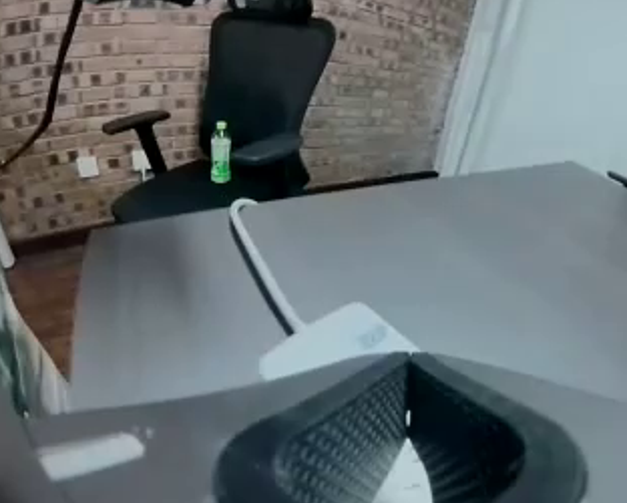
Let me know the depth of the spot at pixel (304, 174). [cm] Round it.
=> Its depth is about 100 cm.
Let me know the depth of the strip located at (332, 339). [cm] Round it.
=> Its depth is about 18 cm.
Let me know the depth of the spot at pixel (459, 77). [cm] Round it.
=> Its depth is about 165 cm.
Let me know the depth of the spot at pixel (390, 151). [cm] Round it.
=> Its depth is about 182 cm.
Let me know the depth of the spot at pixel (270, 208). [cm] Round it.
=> Its depth is about 35 cm.
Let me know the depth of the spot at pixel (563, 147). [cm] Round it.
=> Its depth is about 115 cm.
